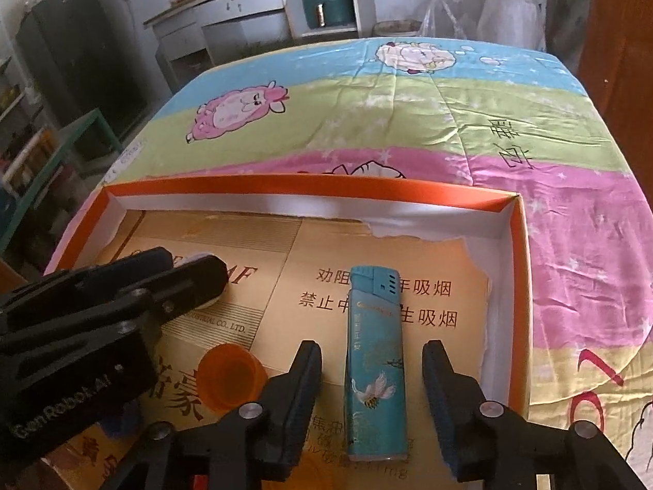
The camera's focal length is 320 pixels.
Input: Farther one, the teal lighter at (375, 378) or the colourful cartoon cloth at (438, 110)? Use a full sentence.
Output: Between the teal lighter at (375, 378) and the colourful cartoon cloth at (438, 110), the more distant from the lens is the colourful cartoon cloth.
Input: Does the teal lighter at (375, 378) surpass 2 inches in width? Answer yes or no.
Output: No.
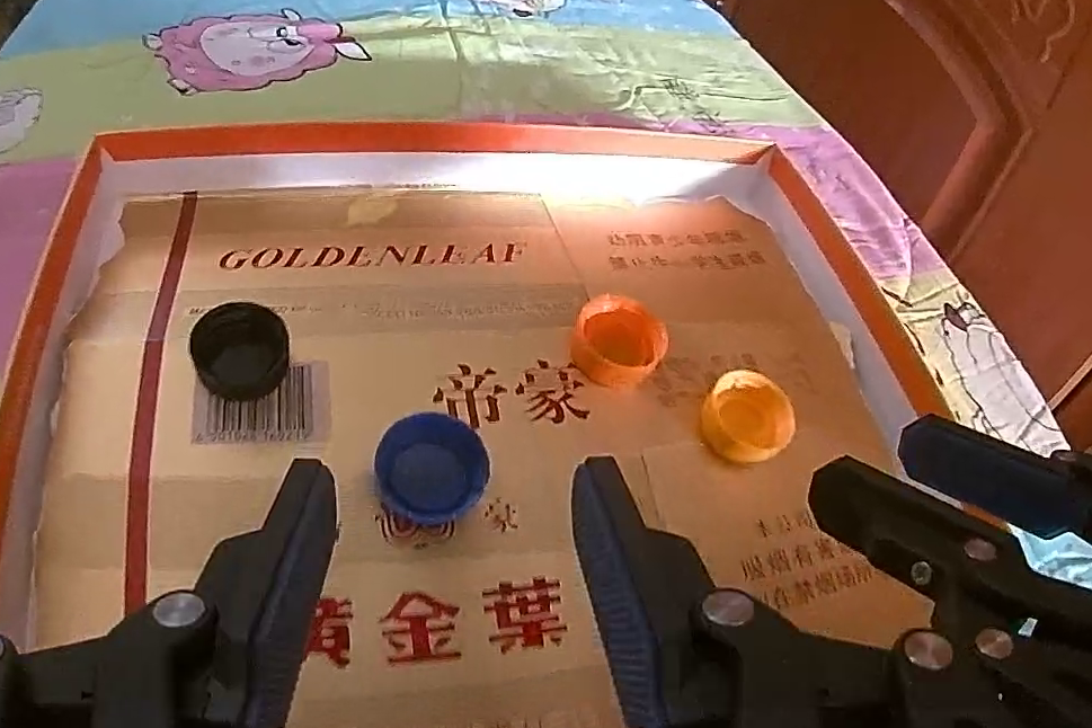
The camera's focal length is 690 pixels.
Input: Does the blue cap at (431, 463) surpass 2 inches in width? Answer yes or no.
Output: No.
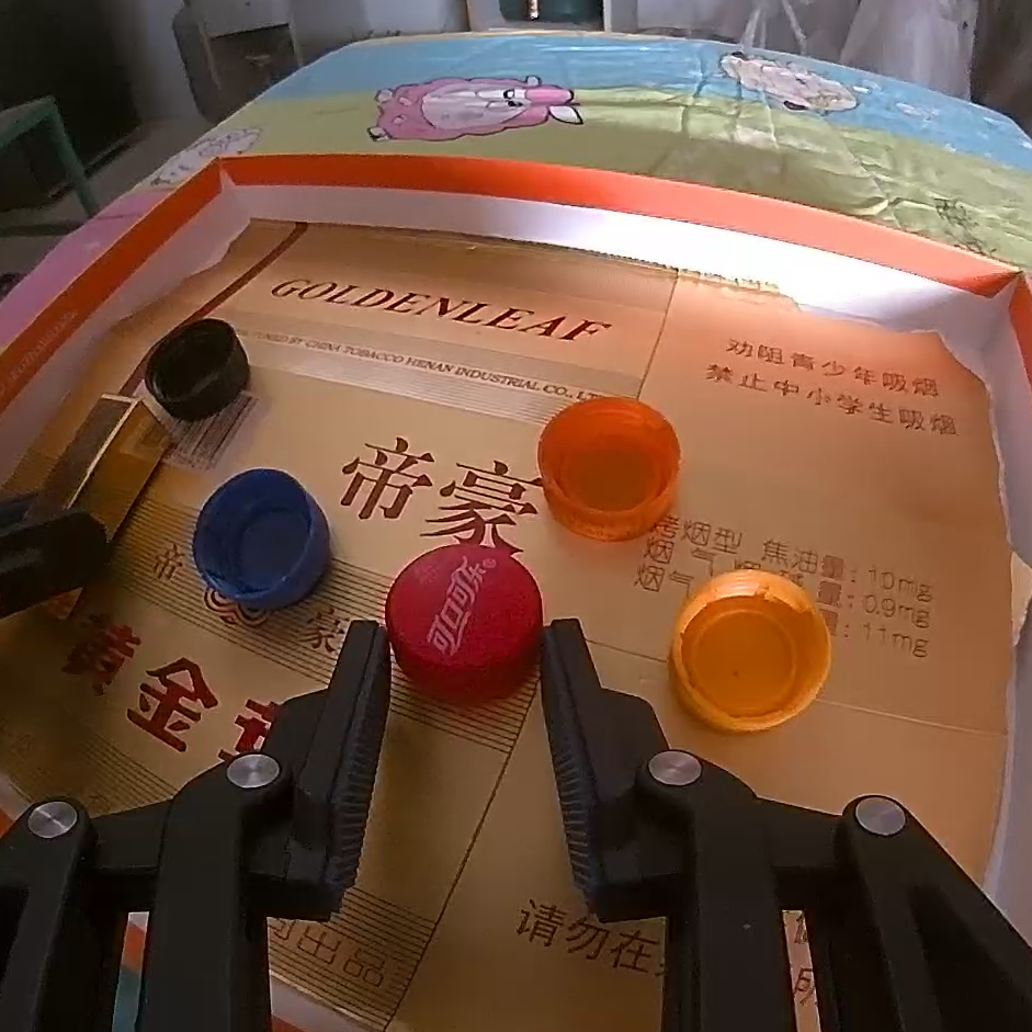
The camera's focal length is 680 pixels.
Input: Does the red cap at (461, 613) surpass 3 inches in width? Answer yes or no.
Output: No.
